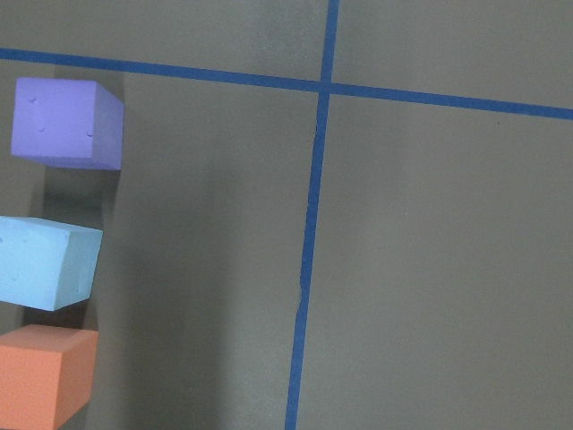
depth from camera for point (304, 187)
approx. 38cm
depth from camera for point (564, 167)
approx. 38cm
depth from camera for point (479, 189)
approx. 38cm
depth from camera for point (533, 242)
approx. 38cm
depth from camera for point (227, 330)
approx. 37cm
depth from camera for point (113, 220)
approx. 37cm
